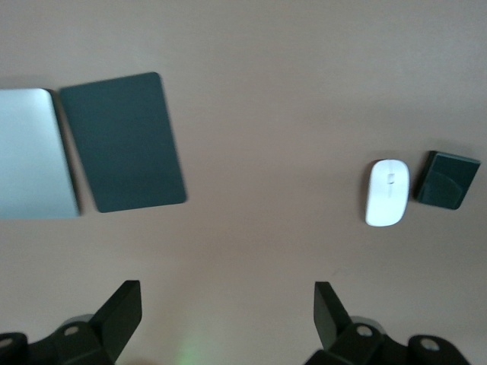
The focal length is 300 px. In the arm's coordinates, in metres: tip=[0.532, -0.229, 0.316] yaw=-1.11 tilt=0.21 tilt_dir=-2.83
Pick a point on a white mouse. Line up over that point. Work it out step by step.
White mouse: at (387, 192)
Where the gripper would land: (245, 165)
Offset right in the image ≈ 0.218 m
Offset up in the image ≈ -0.038 m
Image right, in the arm's axes = (cos(yaw), sin(yaw)) = (cos(-1.11), sin(-1.11)) = (0.445, -0.896)
Image up, in the arm's axes = (-sin(yaw), cos(yaw)) = (0.896, 0.445)
Move = offset right × image right + offset up × image up = 0.218 × (0.445, -0.896) + (-0.038) × (0.896, 0.445) = (0.063, -0.212) m
Target = tip + move = (0.532, -0.229) + (0.063, -0.212) = (0.595, -0.441) m
Distance to move = √(0.063² + (-0.212)²) = 0.221 m
Already lined up (within 0.02 m)? 0.221 ≥ 0.02, so no
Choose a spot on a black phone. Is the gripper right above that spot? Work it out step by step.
Black phone: at (450, 179)
Where the gripper would land: (245, 165)
Offset right in the image ≈ 0.318 m
Offset up in the image ≈ -0.023 m
Image right, in the arm's axes = (cos(yaw), sin(yaw)) = (cos(-1.11), sin(-1.11)) = (0.445, -0.896)
Image up, in the arm's axes = (-sin(yaw), cos(yaw)) = (0.896, 0.445)
Move = offset right × image right + offset up × image up = 0.318 × (0.445, -0.896) + (-0.023) × (0.896, 0.445) = (0.121, -0.295) m
Target = tip + move = (0.532, -0.229) + (0.121, -0.295) = (0.653, -0.524) m
Distance to move = √(0.121² + (-0.295)²) = 0.319 m
Lined up (within 0.02 m)? 0.319 ≥ 0.02, so no
